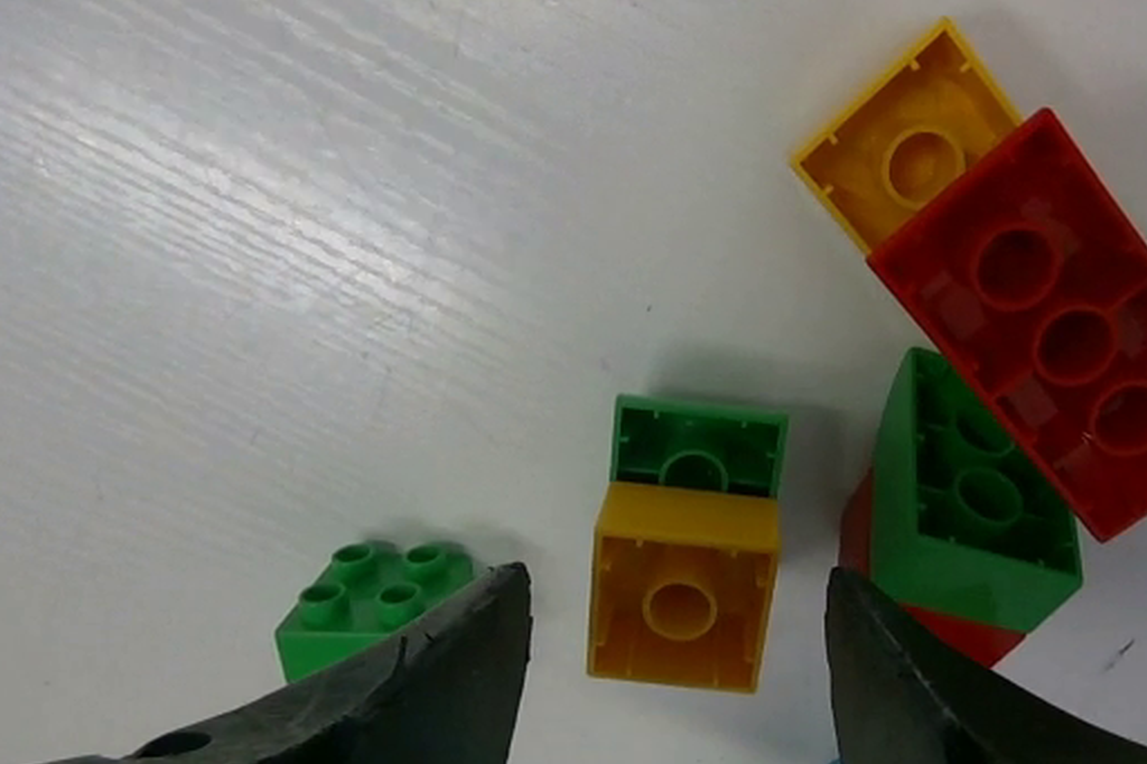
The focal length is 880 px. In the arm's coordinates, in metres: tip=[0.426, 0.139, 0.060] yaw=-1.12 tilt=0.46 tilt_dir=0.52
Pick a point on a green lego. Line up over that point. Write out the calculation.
Green lego: pixel (679, 446)
Spot straight below the gripper: (675, 574)
Gap right in the picture ≈ 0.000 m
Gap up in the picture ≈ 0.016 m
Picture right, in the arm's axes = (cos(yaw), sin(yaw)) = (cos(-1.12), sin(-1.12)) = (0.436, -0.900)
Picture up, in the arm's axes = (-sin(yaw), cos(yaw)) = (0.900, 0.436)
Move = gap right · picture right + gap up · picture up = 0.000 · (0.436, -0.900) + 0.016 · (0.900, 0.436) = (0.014, 0.007) m
Target = tip + move = (0.426, 0.139) + (0.014, 0.007) = (0.440, 0.146) m
Distance to move = √(0.014² + 0.007²) = 0.016 m
Lined up before moving (within 0.02 m)? 0.016 < 0.02, so yes
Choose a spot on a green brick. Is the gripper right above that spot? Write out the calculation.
Green brick: pixel (973, 532)
Spot straight below the gripper: (675, 574)
Gap right in the picture ≈ 0.052 m
Gap up in the picture ≈ 0.006 m
Picture right, in the arm's axes = (cos(yaw), sin(yaw)) = (cos(-1.12), sin(-1.12)) = (0.436, -0.900)
Picture up, in the arm's axes = (-sin(yaw), cos(yaw)) = (0.900, 0.436)
Move = gap right · picture right + gap up · picture up = 0.052 · (0.436, -0.900) + 0.006 · (0.900, 0.436) = (0.028, -0.044) m
Target = tip + move = (0.426, 0.139) + (0.028, -0.044) = (0.454, 0.095) m
Distance to move = √(0.028² + (-0.044)²) = 0.052 m
Lined up (within 0.02 m)? 0.052 ≥ 0.02, so no
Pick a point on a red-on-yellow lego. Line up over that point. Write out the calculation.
Red-on-yellow lego: pixel (935, 113)
Spot straight below the gripper: (675, 574)
Gap right in the picture ≈ 0.041 m
Gap up in the picture ≈ 0.073 m
Picture right, in the arm's axes = (cos(yaw), sin(yaw)) = (cos(-1.12), sin(-1.12)) = (0.436, -0.900)
Picture up, in the arm's axes = (-sin(yaw), cos(yaw)) = (0.900, 0.436)
Move = gap right · picture right + gap up · picture up = 0.041 · (0.436, -0.900) + 0.073 · (0.900, 0.436) = (0.084, -0.005) m
Target = tip + move = (0.426, 0.139) + (0.084, -0.005) = (0.510, 0.134) m
Distance to move = √(0.084² + (-0.005)²) = 0.084 m
Lined up before moving (within 0.02 m)? 0.084 ≥ 0.02, so no
